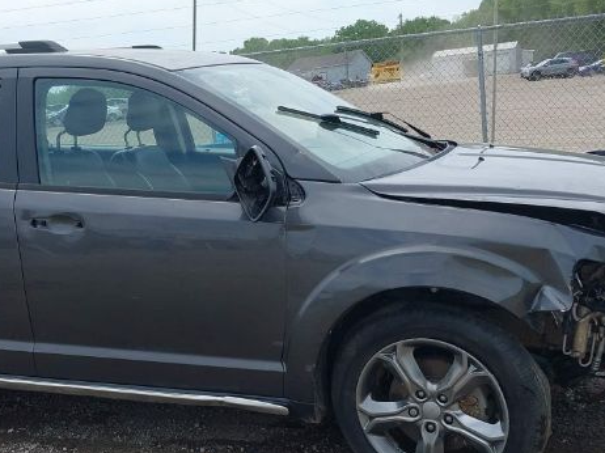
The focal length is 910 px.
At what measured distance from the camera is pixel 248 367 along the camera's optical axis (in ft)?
12.3

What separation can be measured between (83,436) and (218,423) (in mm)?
672

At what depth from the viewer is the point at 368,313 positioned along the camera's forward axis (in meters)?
3.70

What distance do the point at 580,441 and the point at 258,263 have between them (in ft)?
5.50

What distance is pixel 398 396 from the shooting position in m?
3.74

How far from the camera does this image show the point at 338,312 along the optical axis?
11.8 feet

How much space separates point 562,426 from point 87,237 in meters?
2.32

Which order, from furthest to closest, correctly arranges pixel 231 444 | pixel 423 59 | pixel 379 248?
pixel 423 59 → pixel 231 444 → pixel 379 248

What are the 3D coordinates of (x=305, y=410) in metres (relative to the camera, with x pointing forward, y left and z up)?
(3.76, -0.01, -0.76)

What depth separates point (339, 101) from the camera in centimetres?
490

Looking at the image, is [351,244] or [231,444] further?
[231,444]

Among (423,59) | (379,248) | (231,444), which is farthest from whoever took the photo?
(423,59)

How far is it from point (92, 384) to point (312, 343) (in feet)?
3.45

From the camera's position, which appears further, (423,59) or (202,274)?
(423,59)

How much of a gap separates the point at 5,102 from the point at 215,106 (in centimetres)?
101

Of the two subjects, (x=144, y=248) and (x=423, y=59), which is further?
(x=423, y=59)

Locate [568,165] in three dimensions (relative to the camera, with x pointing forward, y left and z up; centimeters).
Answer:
(425, -118, 27)

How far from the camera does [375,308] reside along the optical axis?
145 inches

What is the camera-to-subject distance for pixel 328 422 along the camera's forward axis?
439 cm

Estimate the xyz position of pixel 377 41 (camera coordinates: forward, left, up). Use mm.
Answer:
(10866, -857, 2143)

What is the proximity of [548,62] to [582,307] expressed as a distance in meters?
17.3

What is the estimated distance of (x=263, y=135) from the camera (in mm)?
3772

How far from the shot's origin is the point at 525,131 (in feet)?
52.4
